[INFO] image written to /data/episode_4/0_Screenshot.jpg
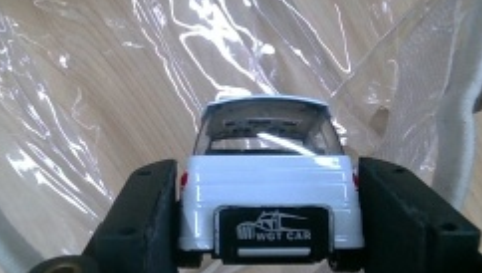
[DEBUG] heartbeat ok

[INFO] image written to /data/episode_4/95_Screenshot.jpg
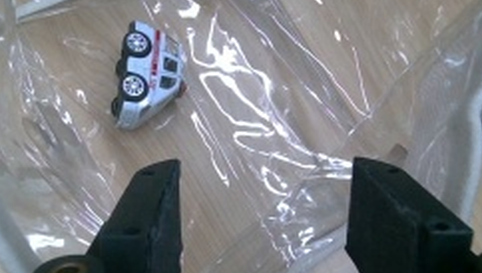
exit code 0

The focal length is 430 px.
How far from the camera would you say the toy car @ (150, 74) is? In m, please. roughly 0.253 metres
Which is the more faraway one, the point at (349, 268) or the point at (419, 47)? the point at (419, 47)
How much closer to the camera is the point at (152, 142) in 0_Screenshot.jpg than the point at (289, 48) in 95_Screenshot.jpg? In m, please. 0.049 metres
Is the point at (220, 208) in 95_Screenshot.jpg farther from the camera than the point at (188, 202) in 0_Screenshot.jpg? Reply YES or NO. YES
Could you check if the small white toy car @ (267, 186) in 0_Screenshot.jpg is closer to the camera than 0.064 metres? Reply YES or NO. NO
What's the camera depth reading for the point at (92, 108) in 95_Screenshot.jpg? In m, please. roughly 0.283 metres
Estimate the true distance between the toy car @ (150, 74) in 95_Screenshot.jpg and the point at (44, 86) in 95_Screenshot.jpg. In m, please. roughly 0.080 metres
